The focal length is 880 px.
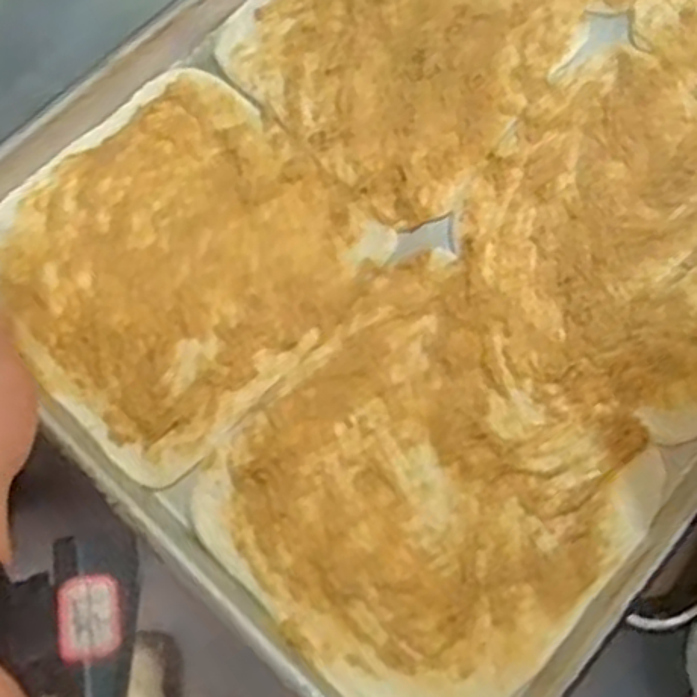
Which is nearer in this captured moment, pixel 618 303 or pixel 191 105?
pixel 618 303

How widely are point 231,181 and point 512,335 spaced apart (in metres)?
0.184

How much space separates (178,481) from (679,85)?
13.99 inches

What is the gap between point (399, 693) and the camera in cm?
41.9

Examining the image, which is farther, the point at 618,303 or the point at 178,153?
the point at 178,153

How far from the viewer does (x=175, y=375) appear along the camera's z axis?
0.472 m

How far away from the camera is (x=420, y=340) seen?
465mm

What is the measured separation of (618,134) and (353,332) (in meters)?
0.193

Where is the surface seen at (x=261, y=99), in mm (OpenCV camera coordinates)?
(-50, -149, 517)

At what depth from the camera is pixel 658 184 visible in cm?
47.5

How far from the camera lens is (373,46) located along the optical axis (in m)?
0.521

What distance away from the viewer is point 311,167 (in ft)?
1.636

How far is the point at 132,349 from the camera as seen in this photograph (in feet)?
1.577

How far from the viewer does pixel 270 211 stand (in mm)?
498

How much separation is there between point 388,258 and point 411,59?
0.131m

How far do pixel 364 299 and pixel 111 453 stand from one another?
14.7 centimetres

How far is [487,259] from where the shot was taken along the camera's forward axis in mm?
475

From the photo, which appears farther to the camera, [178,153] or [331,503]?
[178,153]

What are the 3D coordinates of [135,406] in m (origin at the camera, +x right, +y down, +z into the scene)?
(-0.104, 0.026, 0.470)

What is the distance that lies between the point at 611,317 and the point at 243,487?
0.680ft

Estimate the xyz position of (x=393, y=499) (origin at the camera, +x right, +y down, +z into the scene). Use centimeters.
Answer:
(2.5, 7.2, 44.5)
